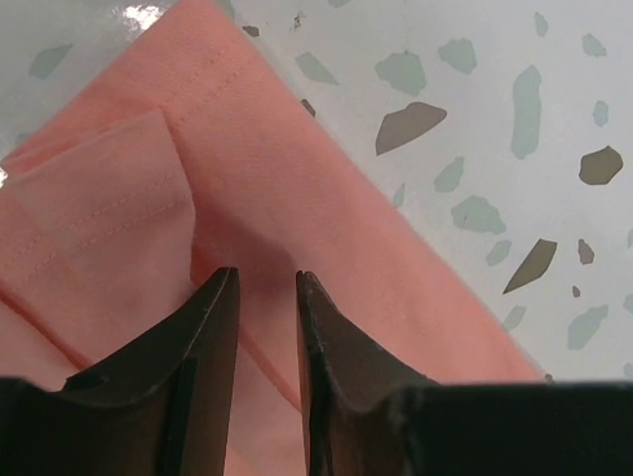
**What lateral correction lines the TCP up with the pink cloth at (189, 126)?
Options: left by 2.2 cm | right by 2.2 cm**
left by 2.2 cm

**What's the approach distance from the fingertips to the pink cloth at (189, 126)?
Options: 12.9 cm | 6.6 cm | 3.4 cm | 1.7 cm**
3.4 cm

